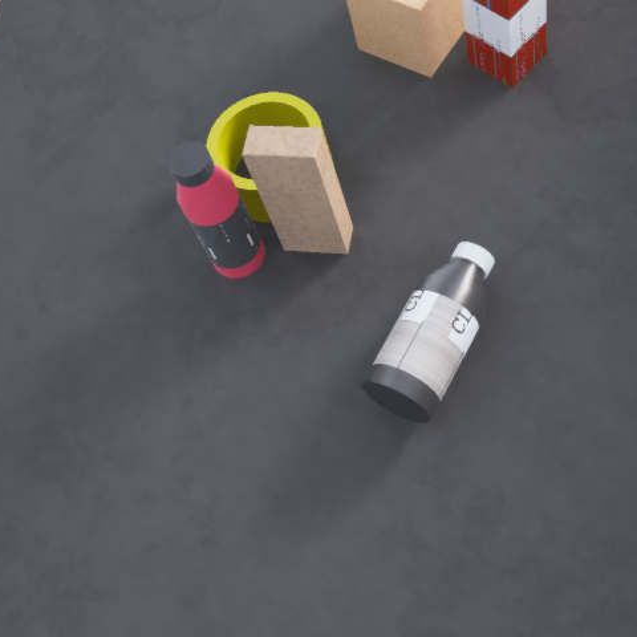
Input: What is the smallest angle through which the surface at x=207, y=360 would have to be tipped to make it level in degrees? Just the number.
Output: 0
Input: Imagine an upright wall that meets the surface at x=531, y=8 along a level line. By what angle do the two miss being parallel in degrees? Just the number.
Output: 0
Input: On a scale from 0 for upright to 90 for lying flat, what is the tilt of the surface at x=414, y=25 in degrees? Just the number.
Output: 0
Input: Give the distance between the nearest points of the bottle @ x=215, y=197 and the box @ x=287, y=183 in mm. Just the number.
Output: 16
